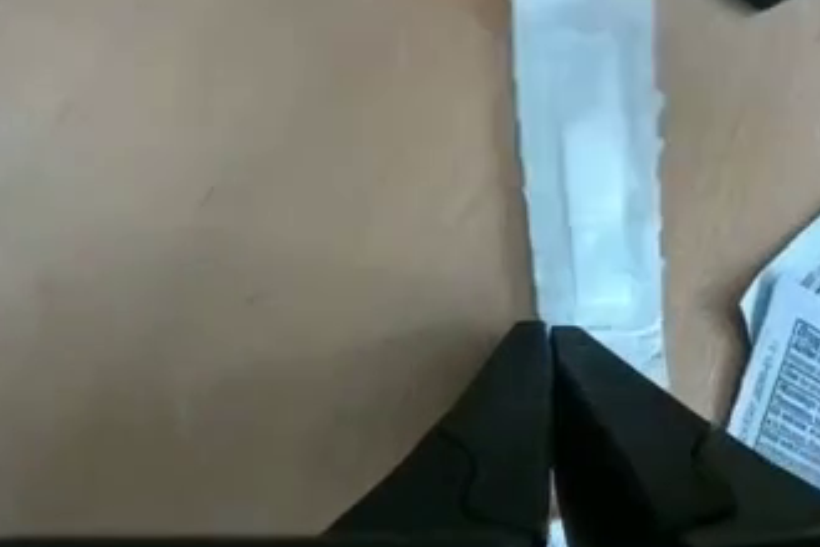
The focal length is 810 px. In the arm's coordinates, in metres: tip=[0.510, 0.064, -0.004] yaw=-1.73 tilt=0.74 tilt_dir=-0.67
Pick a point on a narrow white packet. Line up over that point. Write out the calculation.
Narrow white packet: at (585, 162)
Spot straight below the gripper: (563, 375)
Offset right in the image: about 0.004 m
Offset up in the image: about 0.030 m
Image right, in the arm's axes = (cos(yaw), sin(yaw)) = (cos(-1.73), sin(-1.73)) = (-0.159, -0.987)
Image up, in the arm's axes = (-sin(yaw), cos(yaw)) = (0.987, -0.159)
Move = offset right * image right + offset up * image up = 0.004 * (-0.159, -0.987) + 0.030 * (0.987, -0.159) = (0.029, -0.009) m
Goal = tip + move = (0.510, 0.064) + (0.029, -0.009) = (0.539, 0.055) m
Length of the move = sqrt(0.029^2 + (-0.009)^2) = 0.030 m
Lined up before the move (within 0.02 m)? 0.030 >= 0.02, so no
